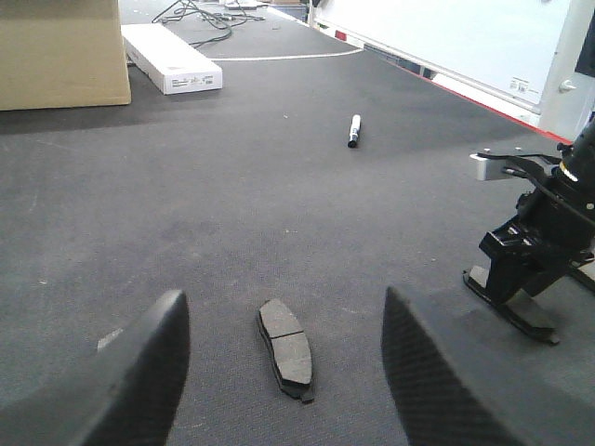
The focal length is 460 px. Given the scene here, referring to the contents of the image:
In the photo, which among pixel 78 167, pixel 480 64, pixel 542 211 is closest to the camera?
pixel 542 211

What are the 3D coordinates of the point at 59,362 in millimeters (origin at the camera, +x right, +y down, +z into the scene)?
(-195, 138, 401)

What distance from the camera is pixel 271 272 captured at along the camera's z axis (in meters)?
0.517

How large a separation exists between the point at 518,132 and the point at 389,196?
42.5cm

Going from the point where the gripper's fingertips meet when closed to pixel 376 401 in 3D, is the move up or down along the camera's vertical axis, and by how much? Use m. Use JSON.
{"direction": "down", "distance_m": 0.135}

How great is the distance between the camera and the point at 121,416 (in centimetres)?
7.3

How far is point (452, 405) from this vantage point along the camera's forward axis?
0.262 ft

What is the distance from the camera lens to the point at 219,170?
73.1cm

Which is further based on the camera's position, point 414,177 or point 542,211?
point 414,177

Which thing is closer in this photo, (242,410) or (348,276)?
(242,410)

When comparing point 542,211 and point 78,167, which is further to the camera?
point 78,167

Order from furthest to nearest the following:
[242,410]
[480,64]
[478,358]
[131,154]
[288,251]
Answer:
[480,64], [131,154], [288,251], [242,410], [478,358]

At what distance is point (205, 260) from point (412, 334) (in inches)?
17.76

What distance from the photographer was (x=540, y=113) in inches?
37.86

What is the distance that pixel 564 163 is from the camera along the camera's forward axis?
0.399 metres

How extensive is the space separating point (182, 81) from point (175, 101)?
6.7 cm

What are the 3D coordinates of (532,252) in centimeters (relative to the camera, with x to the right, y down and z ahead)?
(22.6, 4.5, 42.3)

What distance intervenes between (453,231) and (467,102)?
0.589 metres

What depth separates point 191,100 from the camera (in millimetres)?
1013

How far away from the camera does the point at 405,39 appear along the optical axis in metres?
1.361

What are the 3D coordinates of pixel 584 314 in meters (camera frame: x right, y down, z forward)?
(0.312, 0.117, 0.483)

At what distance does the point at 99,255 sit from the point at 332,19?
1.496 m

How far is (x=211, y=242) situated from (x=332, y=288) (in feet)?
0.532

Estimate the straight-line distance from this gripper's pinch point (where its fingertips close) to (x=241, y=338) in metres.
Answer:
0.329

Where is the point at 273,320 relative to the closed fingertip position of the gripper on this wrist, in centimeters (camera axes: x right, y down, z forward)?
(-1.1, 8.2, 31.7)

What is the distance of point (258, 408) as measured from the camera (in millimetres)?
372

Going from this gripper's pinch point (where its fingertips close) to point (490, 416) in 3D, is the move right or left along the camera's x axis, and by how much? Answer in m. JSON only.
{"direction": "right", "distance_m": 0.029}
